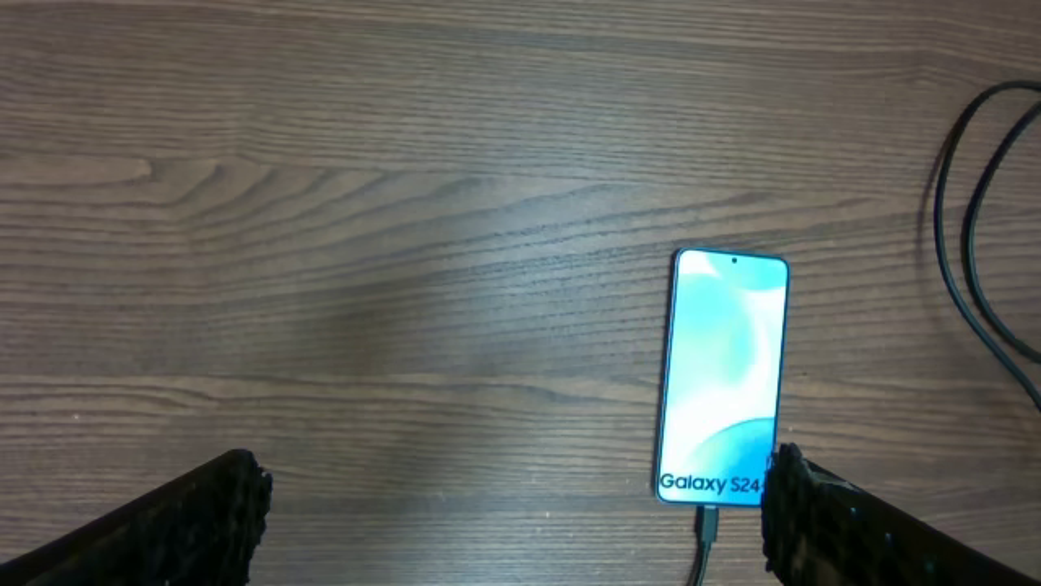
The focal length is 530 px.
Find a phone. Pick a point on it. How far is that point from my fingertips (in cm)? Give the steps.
Where the fingertips would meet: at (516, 481), depth ≈ 9.5 cm
Phone: at (724, 349), depth ≈ 33.0 cm
Ahead = object depth - fingertip depth = 33.0 - 9.5 = 23.5 cm
Right of the fingertips ≈ 12.8 cm
Down from the fingertips ≈ 0.1 cm
Straight-line distance = √(ahead² + right² + down²) = √(23.5² + 12.8² + 0.1²) = 26.8 cm
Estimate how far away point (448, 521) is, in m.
0.319
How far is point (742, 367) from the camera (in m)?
0.331
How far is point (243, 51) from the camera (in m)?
0.308
